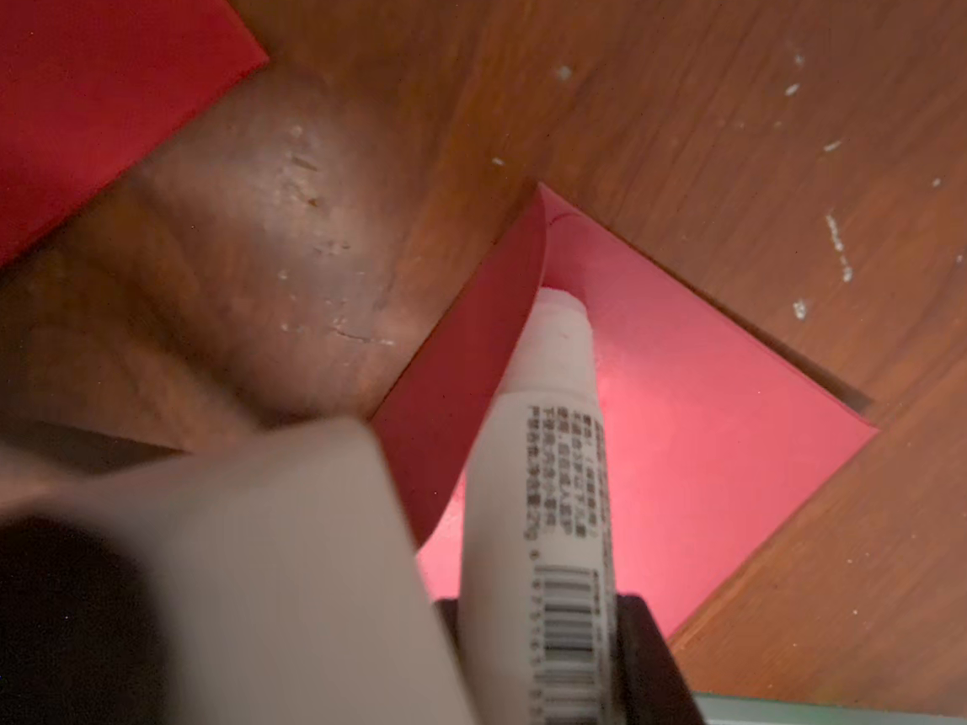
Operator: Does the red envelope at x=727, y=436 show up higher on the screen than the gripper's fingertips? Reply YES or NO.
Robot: YES.
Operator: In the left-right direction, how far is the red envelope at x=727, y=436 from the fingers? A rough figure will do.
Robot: 2 in to the right.
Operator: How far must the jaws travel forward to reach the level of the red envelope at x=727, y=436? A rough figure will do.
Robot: Approximately 2 in.
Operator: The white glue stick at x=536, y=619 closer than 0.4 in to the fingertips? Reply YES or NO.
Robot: NO.
